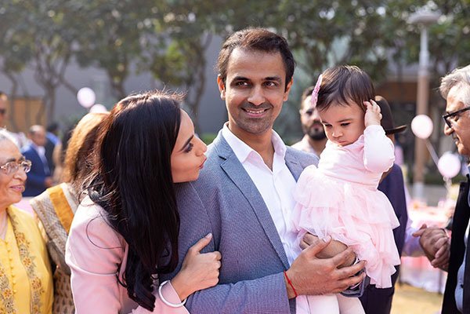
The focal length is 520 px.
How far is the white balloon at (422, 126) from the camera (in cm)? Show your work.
Opposite edges: (422, 114), (422, 139)
Real span ≈ 26.2 cm
Apparent span = 139 - 114 = 25 px
Depth = focal length * real span / apparent span = 520 * 26.2 / 25 = 545.0 cm
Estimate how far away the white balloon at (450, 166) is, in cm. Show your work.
Opposite edges: (448, 151), (448, 178)
Real span ≈ 32.7 cm
Apparent span = 178 - 151 = 27 px
Depth = focal length * real span / apparent span = 520 * 32.7 / 27 = 629.8 cm
